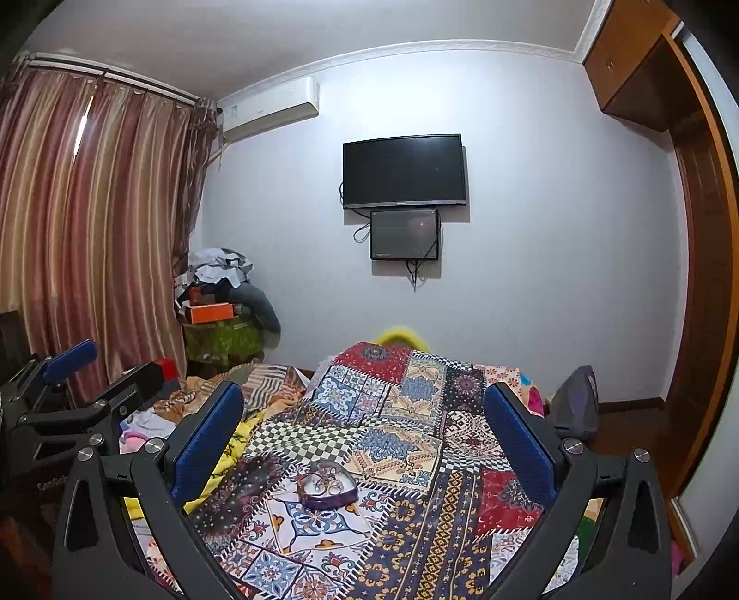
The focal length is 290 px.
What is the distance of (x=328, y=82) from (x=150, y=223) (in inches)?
64.40

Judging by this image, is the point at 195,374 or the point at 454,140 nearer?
the point at 454,140

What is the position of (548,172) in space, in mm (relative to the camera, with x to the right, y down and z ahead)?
(1102, -777, 1276)

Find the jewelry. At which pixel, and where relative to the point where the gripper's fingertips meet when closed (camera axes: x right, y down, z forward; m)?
(329, 483), offset (-0.055, 0.273, 0.297)

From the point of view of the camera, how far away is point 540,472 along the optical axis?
6.7cm

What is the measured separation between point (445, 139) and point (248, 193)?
1449 millimetres

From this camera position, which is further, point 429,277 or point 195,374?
point 195,374

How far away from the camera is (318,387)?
855 mm

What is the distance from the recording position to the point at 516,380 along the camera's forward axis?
848 millimetres

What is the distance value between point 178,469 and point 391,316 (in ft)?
5.547

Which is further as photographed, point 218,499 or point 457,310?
point 457,310

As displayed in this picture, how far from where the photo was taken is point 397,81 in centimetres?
146.1

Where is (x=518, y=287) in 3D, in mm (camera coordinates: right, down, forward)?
(902, -102, 1451)

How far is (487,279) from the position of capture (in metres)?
1.508

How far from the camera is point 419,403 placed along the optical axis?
2.710 feet

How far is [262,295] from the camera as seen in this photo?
72.09 inches

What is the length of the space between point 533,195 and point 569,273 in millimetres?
492

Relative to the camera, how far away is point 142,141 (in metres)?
1.353
